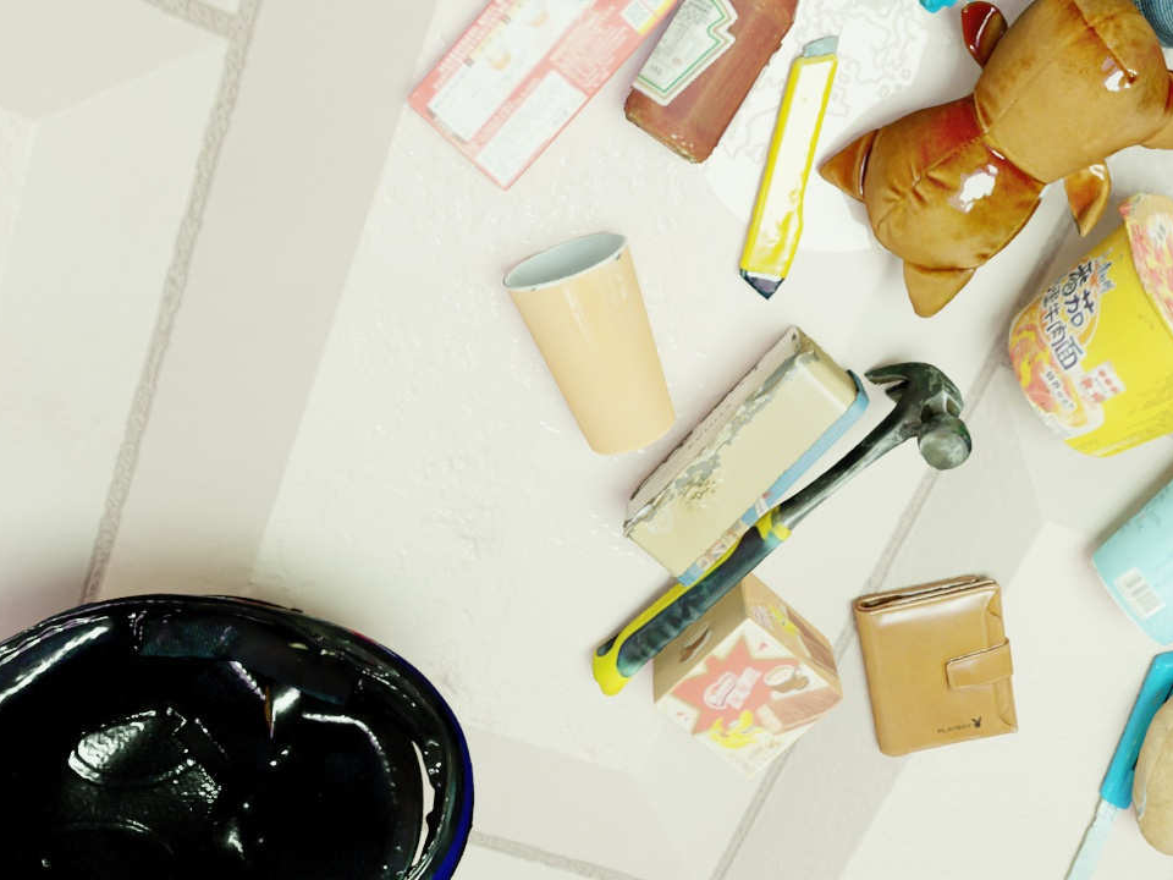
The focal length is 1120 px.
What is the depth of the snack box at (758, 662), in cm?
78.2
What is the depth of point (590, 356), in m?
0.654
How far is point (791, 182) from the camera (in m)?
0.680
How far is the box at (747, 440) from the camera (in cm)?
71.4
